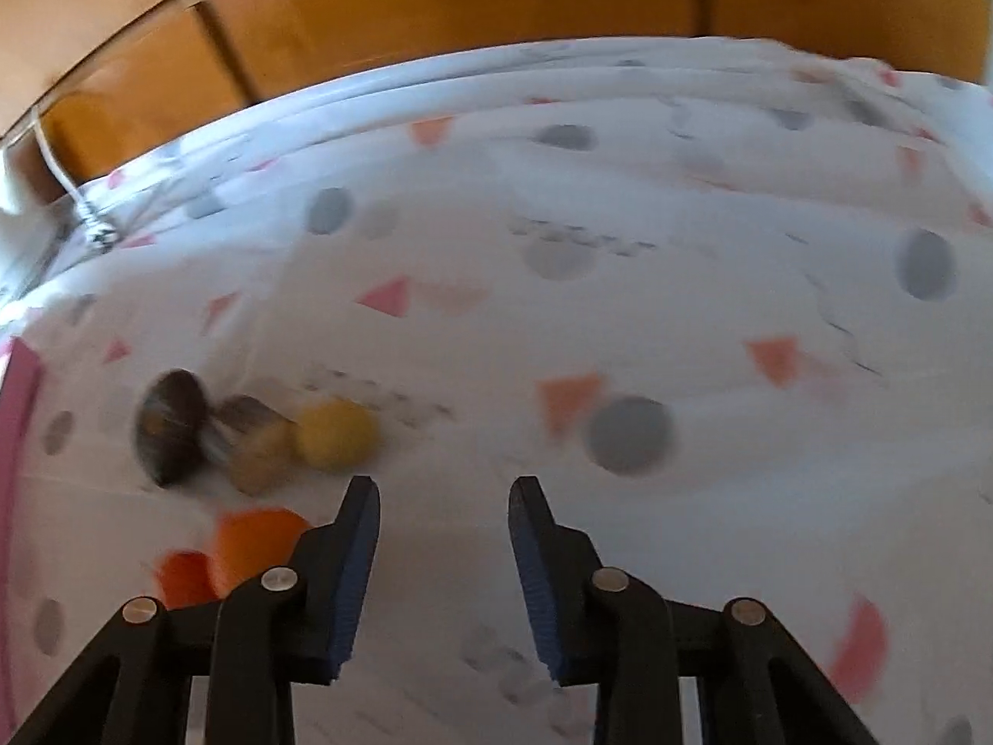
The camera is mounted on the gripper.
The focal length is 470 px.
Operator: Relative to the small yellow fruit at (335, 432), which way is the patterned cloth at (754, 296) in the photo: right or left?
[A] right [B] left
Robot: A
Operator: To reach the small yellow fruit at (335, 432), which vertical direction in the picture must the patterned cloth at (754, 296) travel?
[A] up [B] down
Robot: B
Operator: So the gripper opens to 12 mm. Is the small yellow fruit at (335, 432) too wide for it?
[A] No [B] Yes
Robot: B
